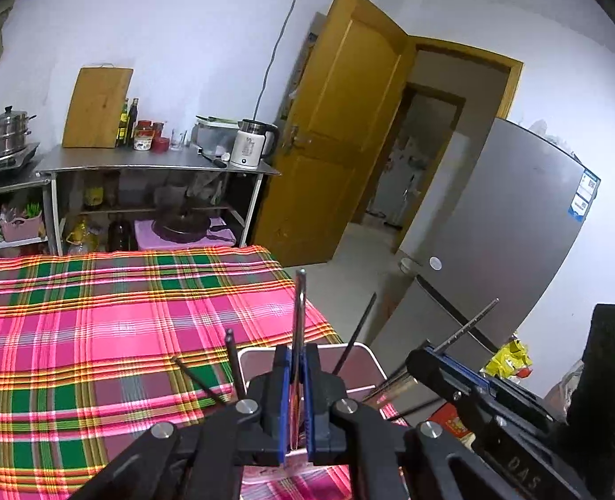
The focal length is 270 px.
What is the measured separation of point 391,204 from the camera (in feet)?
12.658

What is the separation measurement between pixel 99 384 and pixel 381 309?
1.907 meters

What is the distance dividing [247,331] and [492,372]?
46.22 inches

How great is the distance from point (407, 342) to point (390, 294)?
109.5 centimetres

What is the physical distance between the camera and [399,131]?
320.7 cm

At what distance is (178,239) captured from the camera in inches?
49.09

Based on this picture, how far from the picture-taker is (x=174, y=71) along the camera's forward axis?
3.678 ft

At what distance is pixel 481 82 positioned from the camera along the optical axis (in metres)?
2.025

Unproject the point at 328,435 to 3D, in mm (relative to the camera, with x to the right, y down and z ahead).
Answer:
(7, 52, 65)

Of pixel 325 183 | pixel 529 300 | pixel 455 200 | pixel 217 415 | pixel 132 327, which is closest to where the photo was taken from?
pixel 217 415

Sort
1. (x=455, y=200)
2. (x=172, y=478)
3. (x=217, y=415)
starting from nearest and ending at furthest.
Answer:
(x=172, y=478) < (x=217, y=415) < (x=455, y=200)

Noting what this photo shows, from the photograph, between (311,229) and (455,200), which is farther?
(455,200)

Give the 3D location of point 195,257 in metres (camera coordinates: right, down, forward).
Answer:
(-0.240, 0.013, 0.558)

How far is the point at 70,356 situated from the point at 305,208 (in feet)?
5.315

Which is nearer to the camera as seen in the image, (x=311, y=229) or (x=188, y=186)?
(x=188, y=186)

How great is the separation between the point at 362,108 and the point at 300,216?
83.5 cm

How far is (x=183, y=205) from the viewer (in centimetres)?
142.1

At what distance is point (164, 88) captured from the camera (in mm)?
1147

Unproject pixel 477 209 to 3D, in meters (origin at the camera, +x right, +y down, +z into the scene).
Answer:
(0.647, -0.171, 0.896)

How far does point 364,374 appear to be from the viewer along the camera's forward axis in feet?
0.903

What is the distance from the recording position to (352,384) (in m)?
0.284

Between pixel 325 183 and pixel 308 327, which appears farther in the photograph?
pixel 325 183

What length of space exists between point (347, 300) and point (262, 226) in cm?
79.2
